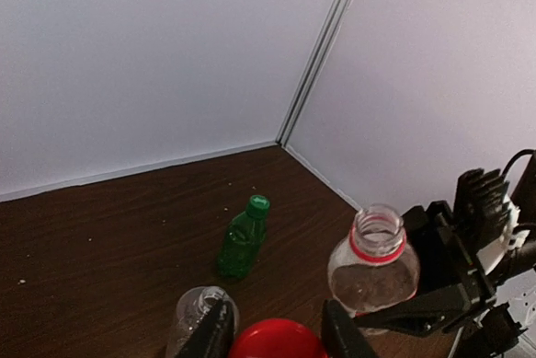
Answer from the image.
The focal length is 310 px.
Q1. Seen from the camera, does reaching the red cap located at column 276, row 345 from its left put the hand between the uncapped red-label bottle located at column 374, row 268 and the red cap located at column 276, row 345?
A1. no

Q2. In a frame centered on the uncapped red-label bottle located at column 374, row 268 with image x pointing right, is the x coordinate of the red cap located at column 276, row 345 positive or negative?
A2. negative

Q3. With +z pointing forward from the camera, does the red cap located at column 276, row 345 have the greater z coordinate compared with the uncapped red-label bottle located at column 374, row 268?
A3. no

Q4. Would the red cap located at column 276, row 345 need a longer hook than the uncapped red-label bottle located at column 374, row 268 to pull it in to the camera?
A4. no

